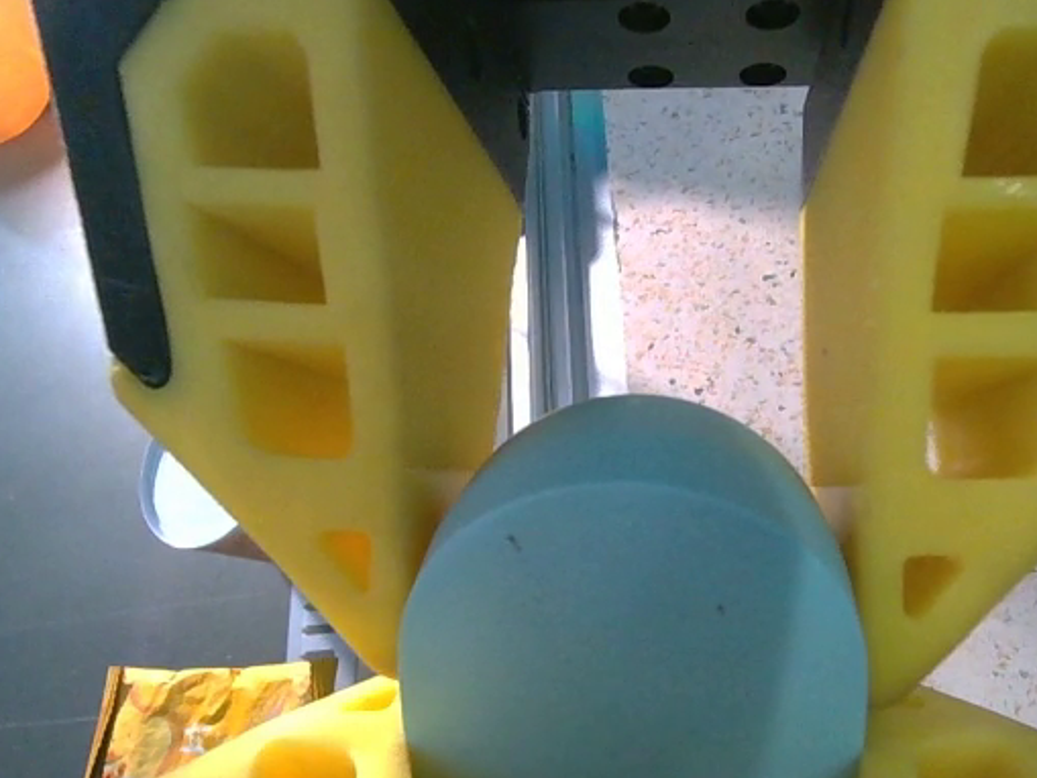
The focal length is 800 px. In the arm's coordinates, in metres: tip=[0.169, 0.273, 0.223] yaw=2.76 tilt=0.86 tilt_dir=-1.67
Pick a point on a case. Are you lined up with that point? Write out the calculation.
Case: pixel (632, 691)
Where the gripper would land if lowered straight down: (638, 709)
Offset right in the picture ≈ 0.010 m
Offset up in the picture ≈ 0.002 m
Picture right, in the arm's axes = (cos(yaw), sin(yaw)) = (cos(2.76), sin(2.76)) = (-0.928, 0.372)
Picture up, in the arm's axes = (-sin(yaw), cos(yaw)) = (-0.372, -0.928)
Move = offset right × picture right + offset up × picture up = 0.010 × (-0.928, 0.372) + 0.002 × (-0.372, -0.928) = (-0.010, 0.002) m
New position = tip + move = (0.169, 0.273) + (-0.010, 0.002) = (0.159, 0.275) m
Length of the move = √((-0.010)² + 0.002²) = 0.010 m
Lined up (within 0.02 m)? 0.010 < 0.02, so yes
